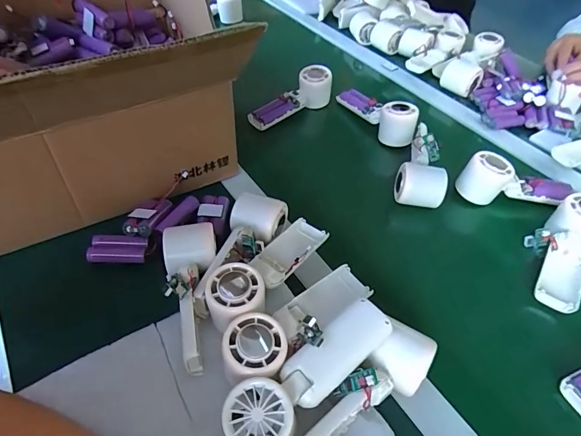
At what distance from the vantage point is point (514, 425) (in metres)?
0.76

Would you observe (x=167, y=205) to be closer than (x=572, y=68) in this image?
Yes

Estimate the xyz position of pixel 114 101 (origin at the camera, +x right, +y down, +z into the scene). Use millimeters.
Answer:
(-157, -104, 344)

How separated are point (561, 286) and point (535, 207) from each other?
14.1 cm

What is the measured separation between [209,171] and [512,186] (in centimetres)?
42.2

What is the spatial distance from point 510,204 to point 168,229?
1.542ft

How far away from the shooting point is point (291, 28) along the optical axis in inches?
44.52

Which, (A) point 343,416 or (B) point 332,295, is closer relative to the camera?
(A) point 343,416

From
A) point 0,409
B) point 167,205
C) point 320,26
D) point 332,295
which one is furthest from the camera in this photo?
point 320,26

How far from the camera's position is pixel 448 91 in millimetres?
789

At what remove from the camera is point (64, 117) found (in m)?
0.35

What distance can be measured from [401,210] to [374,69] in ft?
1.45

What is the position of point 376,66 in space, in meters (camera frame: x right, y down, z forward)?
(0.190, -0.337, 0.892)

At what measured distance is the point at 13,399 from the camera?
0.999ft

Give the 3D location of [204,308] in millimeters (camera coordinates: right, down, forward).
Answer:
(-90, 94, 404)

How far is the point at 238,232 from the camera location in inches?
17.38

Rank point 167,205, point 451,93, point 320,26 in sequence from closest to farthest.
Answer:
1. point 167,205
2. point 451,93
3. point 320,26

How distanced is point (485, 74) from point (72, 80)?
74.1 cm

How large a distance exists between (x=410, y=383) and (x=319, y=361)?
86mm

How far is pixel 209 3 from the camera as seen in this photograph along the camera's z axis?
94.4 centimetres

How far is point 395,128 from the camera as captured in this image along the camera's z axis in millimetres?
630

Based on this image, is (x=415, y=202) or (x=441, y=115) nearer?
(x=415, y=202)

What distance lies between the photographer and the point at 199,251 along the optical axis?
43.1cm
